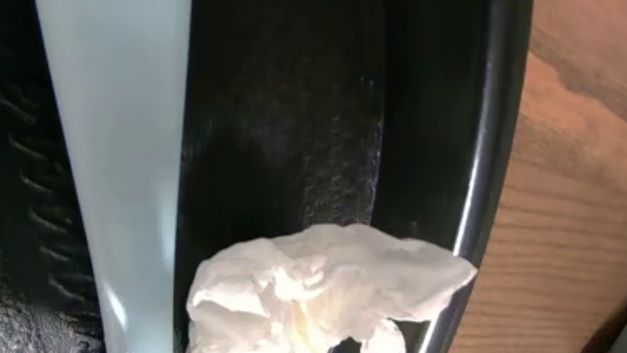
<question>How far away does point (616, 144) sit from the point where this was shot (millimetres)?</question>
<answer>roughly 173 millimeters</answer>
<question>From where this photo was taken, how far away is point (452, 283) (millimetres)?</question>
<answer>roughly 87 millimeters</answer>
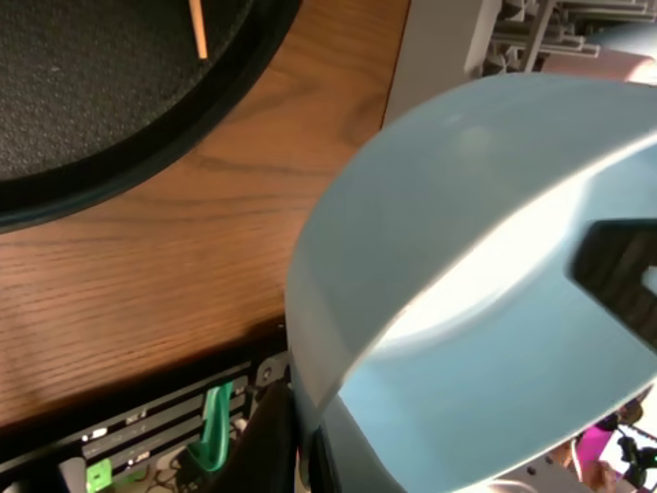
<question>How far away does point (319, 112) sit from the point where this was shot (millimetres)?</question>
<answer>roughly 319 millimeters</answer>
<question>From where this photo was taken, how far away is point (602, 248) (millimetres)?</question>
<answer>roughly 110 millimeters</answer>
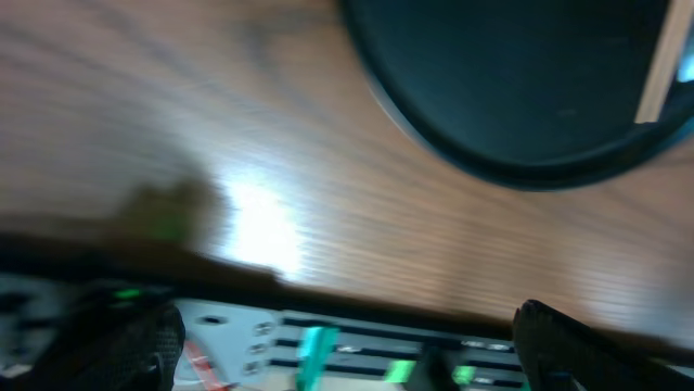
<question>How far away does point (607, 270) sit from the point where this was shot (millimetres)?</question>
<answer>roughly 340 millimeters</answer>
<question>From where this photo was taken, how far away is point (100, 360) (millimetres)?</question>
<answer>roughly 64 millimeters</answer>
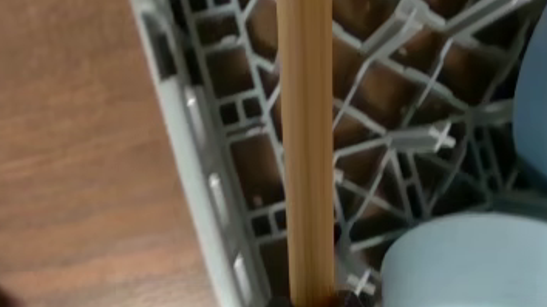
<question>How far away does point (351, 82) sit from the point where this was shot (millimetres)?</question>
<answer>roughly 297 millimeters</answer>
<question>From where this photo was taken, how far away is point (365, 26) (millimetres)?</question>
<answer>roughly 304 millimeters</answer>
